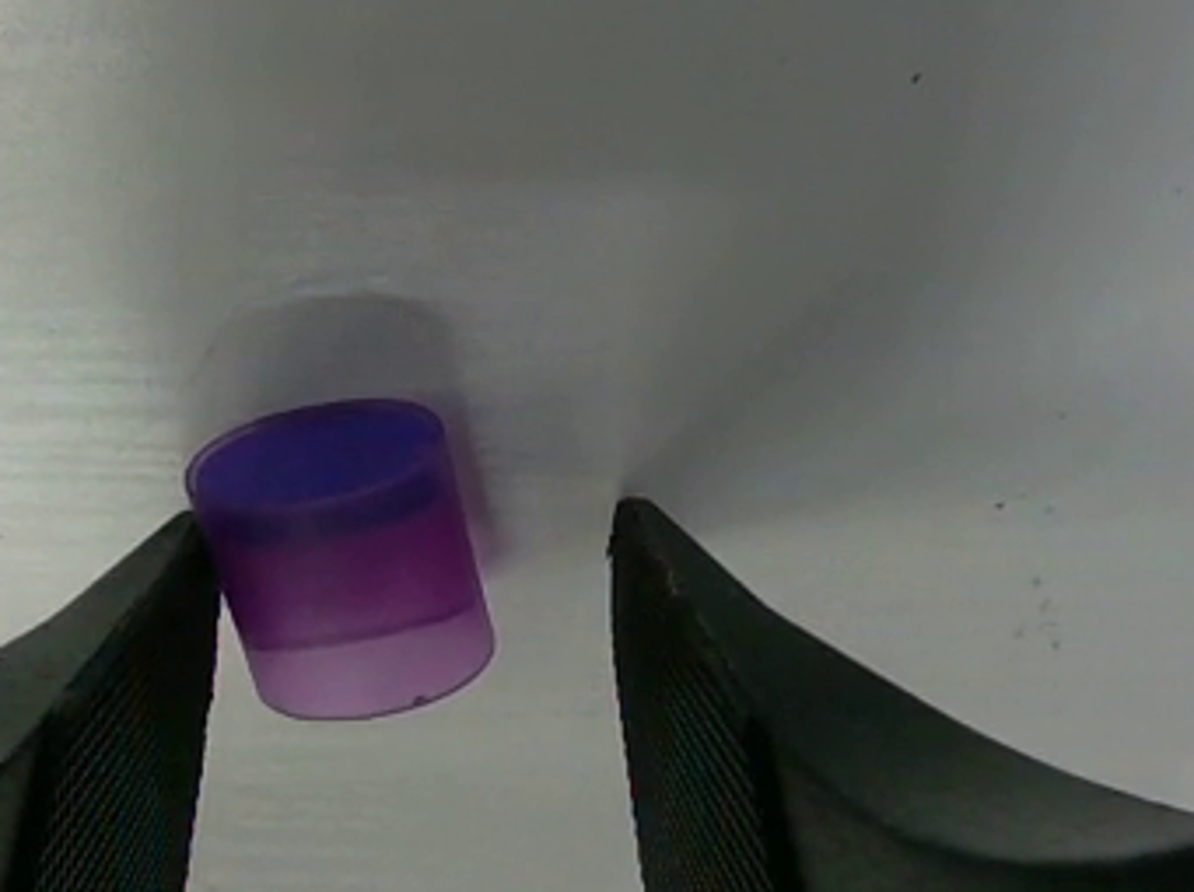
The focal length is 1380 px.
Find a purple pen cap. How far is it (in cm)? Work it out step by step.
Position in the image: (341, 561)
Endpoints: (301, 406), (389, 712)
Size in pixels = √((389 - 301)² + (712 - 406)²) = 318 px
True size ≈ 3.4 cm
Depth = focal length × true size / size in pixels = 1380 × 3.4 / 318 = 14.8 cm
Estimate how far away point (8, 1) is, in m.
0.115
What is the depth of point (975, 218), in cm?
12.9
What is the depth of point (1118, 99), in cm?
12.1
